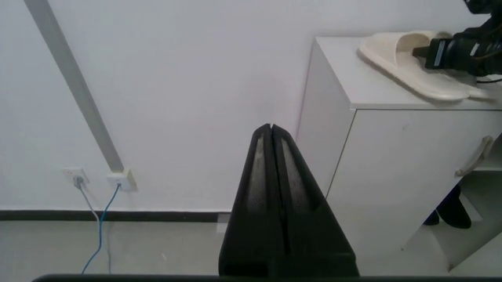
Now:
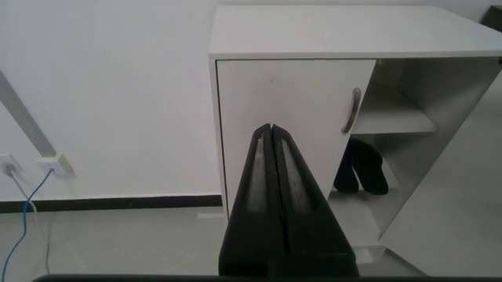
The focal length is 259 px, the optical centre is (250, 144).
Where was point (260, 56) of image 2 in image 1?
[403, 108]
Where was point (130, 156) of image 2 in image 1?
[195, 173]
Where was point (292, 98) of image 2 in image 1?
[419, 144]
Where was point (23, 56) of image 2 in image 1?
[114, 80]
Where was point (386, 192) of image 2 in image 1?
[469, 226]
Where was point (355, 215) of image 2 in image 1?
[419, 241]
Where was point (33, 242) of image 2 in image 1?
[94, 251]
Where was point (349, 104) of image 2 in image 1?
[473, 150]
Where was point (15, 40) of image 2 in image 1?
[110, 66]
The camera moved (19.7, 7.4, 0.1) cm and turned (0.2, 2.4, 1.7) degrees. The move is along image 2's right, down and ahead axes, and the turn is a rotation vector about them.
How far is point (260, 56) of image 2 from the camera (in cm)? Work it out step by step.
In image 1: (403, 108)
Lens distortion: small
Corrected for the turn = (403, 108) rotated by (-0.2, -2.4, -1.7) degrees = (388, 105)
Disparity in x = 388 − 260 = 128 px
Pixels from centre = 388 − 250 = 138 px
Depth = (focal length × move right − pixels from centre × move ahead) / disparity = (259 × 19.7 − 138 × 0.1) / 128 = (5102.3 − 13.8) / 128 = 5088.5 / 128 = 39.8 cm
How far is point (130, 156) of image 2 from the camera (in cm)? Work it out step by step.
In image 1: (195, 173)
Lens distortion: small
Corrected for the turn = (195, 173) rotated by (-0.2, -2.4, -1.7) degrees = (184, 176)
Disparity in x = 184 − 130 = 54 px
Pixels from centre = 184 − 250 = -66 px
Depth = (focal length × move right − pixels from centre × move ahead) / disparity = (259 × 19.7 − (-66) × 0.1) / 54 = (5102.3 − (-6.6)) / 54 = 5108.9 / 54 = 94.6 cm
